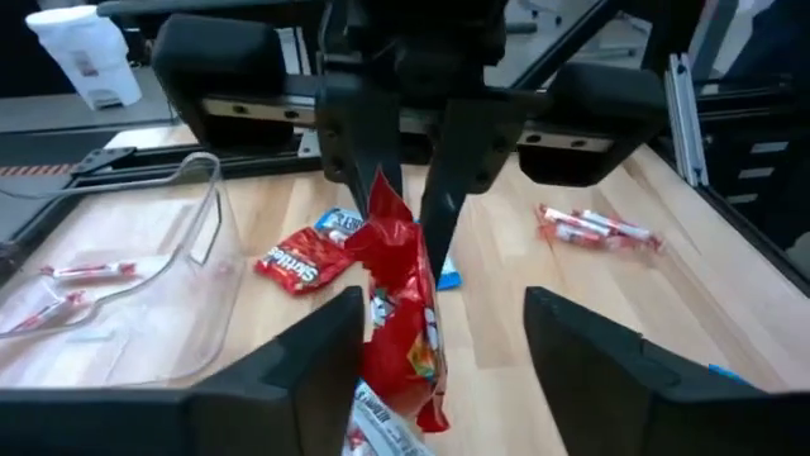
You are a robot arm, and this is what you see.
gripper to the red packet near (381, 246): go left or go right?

left

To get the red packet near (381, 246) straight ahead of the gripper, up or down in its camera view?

up

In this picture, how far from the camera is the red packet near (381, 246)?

approx. 11.9 centimetres

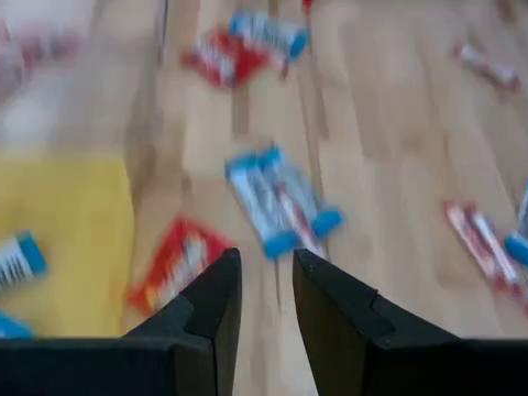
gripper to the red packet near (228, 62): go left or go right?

left

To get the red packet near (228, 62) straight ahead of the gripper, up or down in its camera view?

up

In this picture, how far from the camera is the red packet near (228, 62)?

approx. 39.0 centimetres

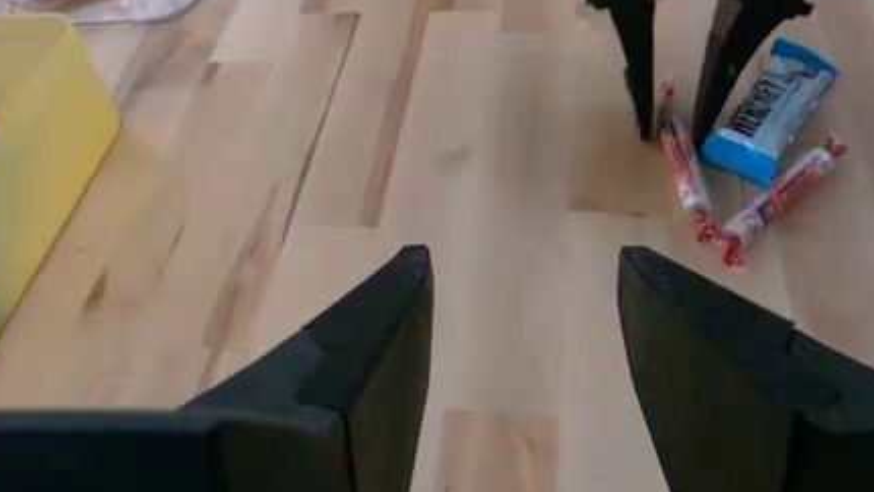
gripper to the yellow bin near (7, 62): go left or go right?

left

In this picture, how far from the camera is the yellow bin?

approx. 36.3 centimetres

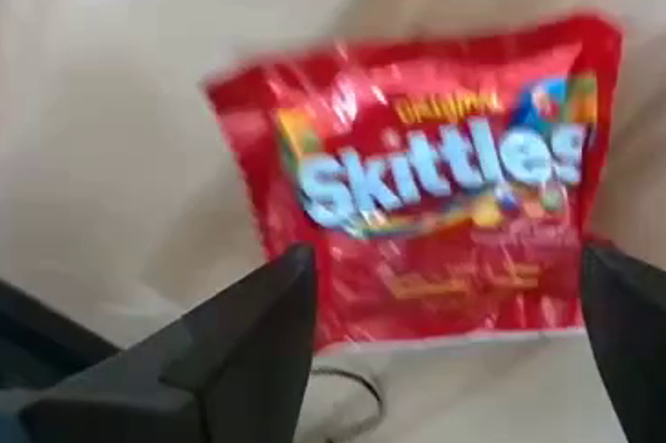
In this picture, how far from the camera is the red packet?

approx. 10.9 centimetres

